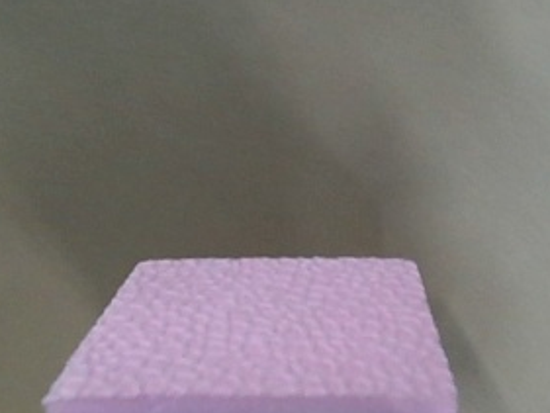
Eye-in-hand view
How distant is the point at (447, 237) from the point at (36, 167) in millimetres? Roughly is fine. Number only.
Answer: 116
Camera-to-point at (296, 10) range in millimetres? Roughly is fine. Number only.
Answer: 192
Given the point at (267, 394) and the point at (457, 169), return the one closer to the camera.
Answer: point at (267, 394)
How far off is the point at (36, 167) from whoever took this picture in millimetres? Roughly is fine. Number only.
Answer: 219
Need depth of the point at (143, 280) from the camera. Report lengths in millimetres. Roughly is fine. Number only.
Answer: 158
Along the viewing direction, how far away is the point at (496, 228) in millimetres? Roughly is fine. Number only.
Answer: 190
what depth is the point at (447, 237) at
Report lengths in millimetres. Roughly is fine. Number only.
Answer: 194
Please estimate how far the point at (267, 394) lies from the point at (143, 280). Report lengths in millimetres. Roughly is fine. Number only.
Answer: 51
